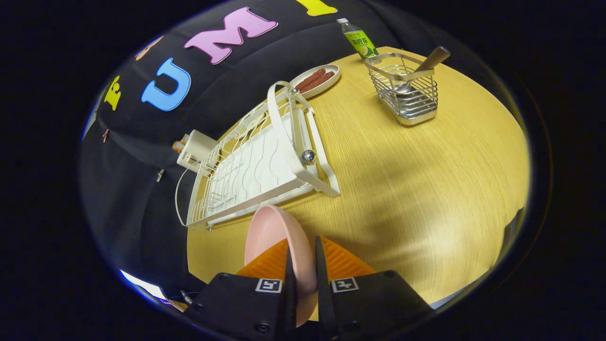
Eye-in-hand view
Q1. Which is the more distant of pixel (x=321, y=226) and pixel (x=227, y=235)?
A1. pixel (x=227, y=235)

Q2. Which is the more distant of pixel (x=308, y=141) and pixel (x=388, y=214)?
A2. pixel (x=308, y=141)

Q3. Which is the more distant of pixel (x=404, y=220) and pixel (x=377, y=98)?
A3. pixel (x=377, y=98)

